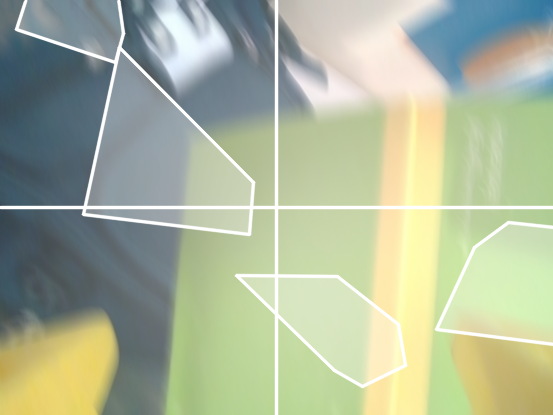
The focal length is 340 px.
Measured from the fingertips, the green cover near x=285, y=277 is 5.4 cm away.
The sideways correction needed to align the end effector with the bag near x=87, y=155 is 12.1 cm left.
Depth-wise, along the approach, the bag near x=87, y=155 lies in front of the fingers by 13.3 cm.
